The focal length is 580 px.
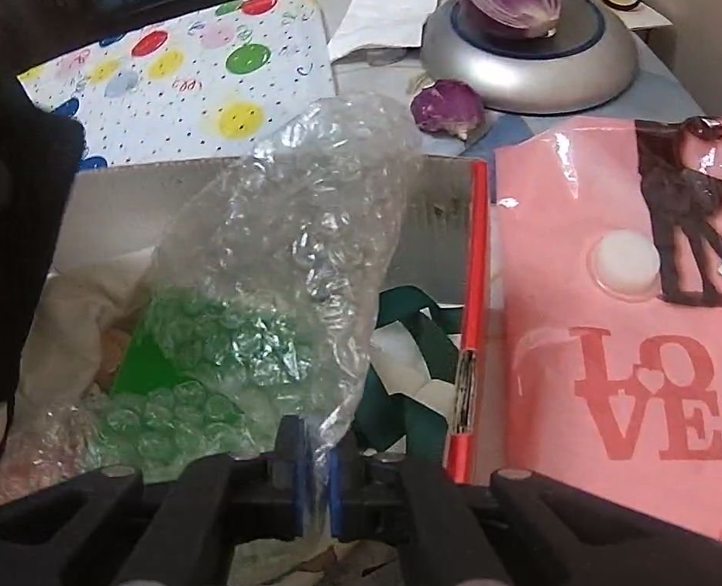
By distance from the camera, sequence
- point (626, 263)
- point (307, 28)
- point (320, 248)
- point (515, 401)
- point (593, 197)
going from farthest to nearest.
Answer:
point (307, 28) > point (593, 197) > point (626, 263) > point (515, 401) > point (320, 248)

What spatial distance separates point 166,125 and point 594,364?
1.220ft

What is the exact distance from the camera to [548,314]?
0.277 meters

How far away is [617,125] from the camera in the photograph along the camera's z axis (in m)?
0.310

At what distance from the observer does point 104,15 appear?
1353mm

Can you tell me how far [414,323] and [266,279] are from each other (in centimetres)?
13.5

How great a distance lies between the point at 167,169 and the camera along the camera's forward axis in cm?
25.3

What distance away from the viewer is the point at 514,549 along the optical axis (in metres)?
0.081

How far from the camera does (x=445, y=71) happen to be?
39.8cm

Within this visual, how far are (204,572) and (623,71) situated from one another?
16.54 inches

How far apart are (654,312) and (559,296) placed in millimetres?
51

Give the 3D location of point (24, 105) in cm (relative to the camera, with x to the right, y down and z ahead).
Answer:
(-9.3, -5.3, 13.5)

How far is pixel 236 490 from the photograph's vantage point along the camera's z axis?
9.7cm

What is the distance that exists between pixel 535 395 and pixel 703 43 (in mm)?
364

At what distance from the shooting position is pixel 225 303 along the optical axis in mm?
164

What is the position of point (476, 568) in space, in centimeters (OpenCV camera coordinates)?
(1.5, 3.5, 6.7)

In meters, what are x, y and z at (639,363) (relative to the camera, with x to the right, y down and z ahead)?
(0.132, 0.033, 0.250)

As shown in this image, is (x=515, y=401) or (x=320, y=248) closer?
(x=320, y=248)

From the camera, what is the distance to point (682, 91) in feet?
1.219

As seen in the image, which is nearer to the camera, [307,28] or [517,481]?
[517,481]

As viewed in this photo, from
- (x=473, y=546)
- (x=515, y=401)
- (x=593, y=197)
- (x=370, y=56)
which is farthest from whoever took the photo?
(x=370, y=56)

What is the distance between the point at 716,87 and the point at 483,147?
0.773 feet

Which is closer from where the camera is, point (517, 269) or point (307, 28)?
point (517, 269)
